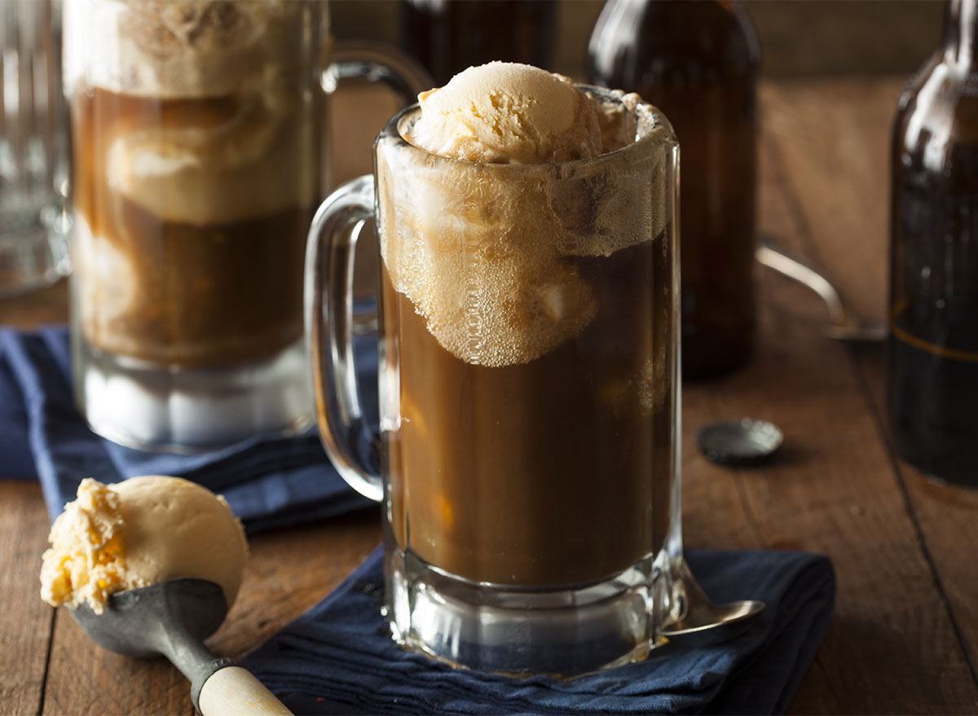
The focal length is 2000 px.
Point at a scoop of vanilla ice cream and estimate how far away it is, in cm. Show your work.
Pixel: (141, 540)
Edges: (43, 555), (240, 526)
Apparent span = √((240 − 43)² + (555 − 526)²) = 199 px
Actual span ≈ 5.6 cm
Distance from the camera = focal length × actual span / apparent span = 2000 × 5.6 / 199 = 56.3 cm
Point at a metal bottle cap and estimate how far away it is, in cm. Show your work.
Pixel: (739, 441)
Edges: (698, 443), (783, 439)
Apparent span = √((783 − 698)² + (443 − 439)²) = 85 px
Actual span ≈ 3.0 cm
Distance from the camera = focal length × actual span / apparent span = 2000 × 3.0 / 85 = 70.6 cm
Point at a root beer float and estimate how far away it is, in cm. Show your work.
Pixel: (517, 371)
Edges: (497, 63), (531, 669)
Apparent span = √((531 − 497)² + (669 − 63)²) = 607 px
Actual span ≈ 16.4 cm
Distance from the camera = focal length × actual span / apparent span = 2000 × 16.4 / 607 = 54.0 cm
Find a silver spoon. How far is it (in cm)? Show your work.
Pixel: (825, 292)
Edges: (759, 241), (882, 340)
Apparent span = √((882 − 759)² + (340 − 241)²) = 158 px
Actual span ≈ 6.3 cm
Distance from the camera = focal length × actual span / apparent span = 2000 × 6.3 / 158 = 79.7 cm
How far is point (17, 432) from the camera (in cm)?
69.0
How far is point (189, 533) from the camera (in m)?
0.565
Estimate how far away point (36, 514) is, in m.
0.660
